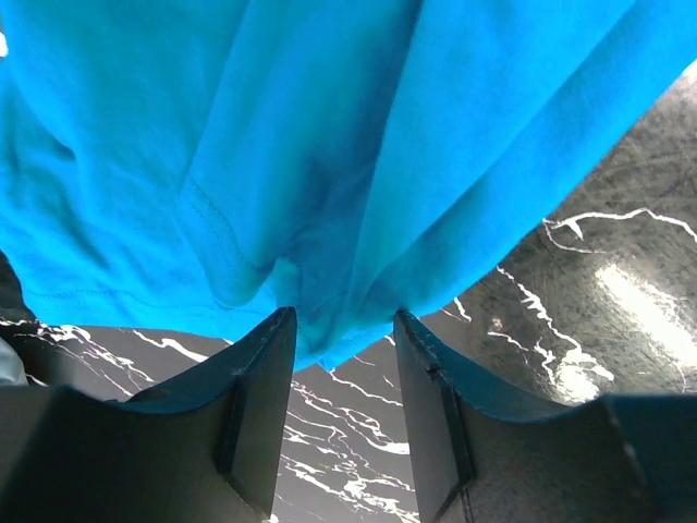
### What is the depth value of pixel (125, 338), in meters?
0.237

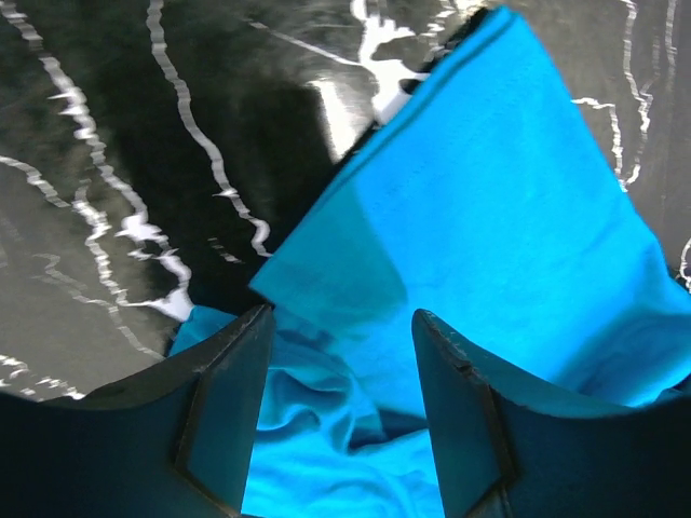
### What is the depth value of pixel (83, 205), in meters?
0.119

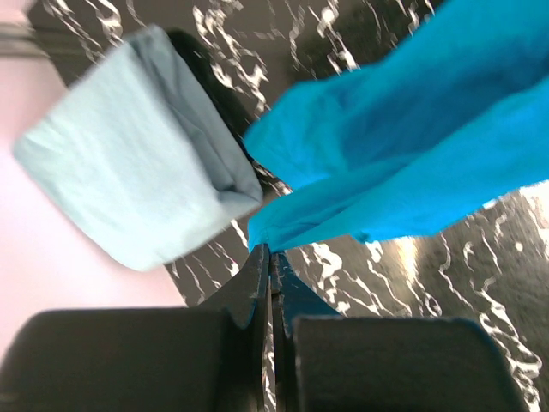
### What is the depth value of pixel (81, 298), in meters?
0.415

